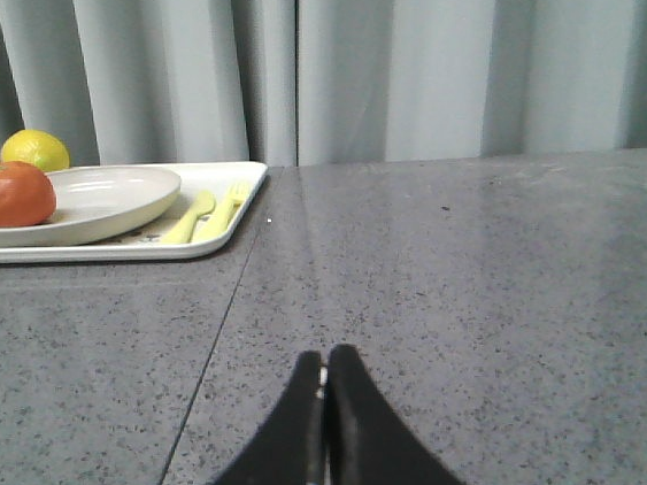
Prompt: Please tell me whether point column 356, row 70 or point column 144, row 383 is farther from the camera. Tell me briefly.
Response: Looks like point column 356, row 70.

Prompt: Measure point column 190, row 460 to point column 193, row 468, straight line. [m] Tell me briefly.
Response: ~0.005 metres

Prompt: What's the camera depth reading for point column 149, row 68 in m? Tell me briefly.
Response: Somewhere near 0.714 metres.

Prompt: What's the camera depth reading for point column 585, row 4 in m? Answer in a sentence.
Response: It's 0.645 metres away.

Prompt: Compute the norm of the vector from point column 585, row 4 to point column 356, row 70. [m] Tell me briefly.
Response: About 0.268 metres apart.

Prompt: Tell me the distance from the camera to point column 190, row 460. [m] Answer in a sentence.
Response: I'd estimate 0.240 metres.

